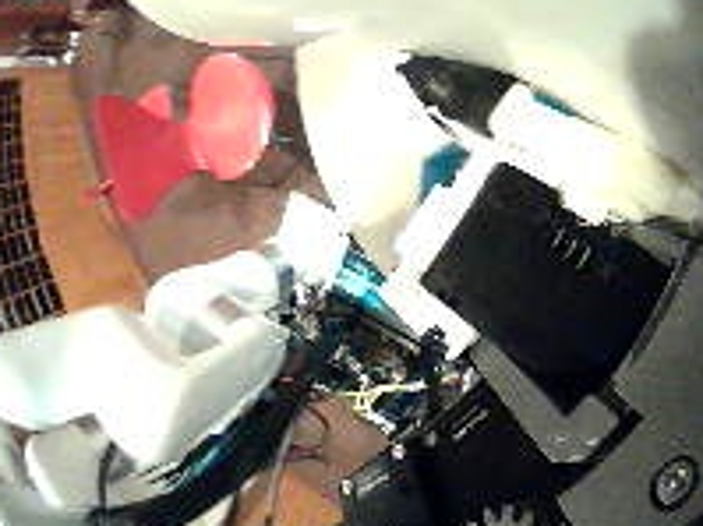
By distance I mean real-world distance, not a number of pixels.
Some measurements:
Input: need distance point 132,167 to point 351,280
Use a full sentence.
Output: The distance from point 132,167 to point 351,280 is 831mm.
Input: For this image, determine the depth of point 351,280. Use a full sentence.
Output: Point 351,280 lies at roughly 543mm from the camera.
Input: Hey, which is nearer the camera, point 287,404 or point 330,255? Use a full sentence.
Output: For point 287,404 versus point 330,255, closer to the camera is point 287,404.
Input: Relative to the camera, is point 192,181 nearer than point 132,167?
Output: No.
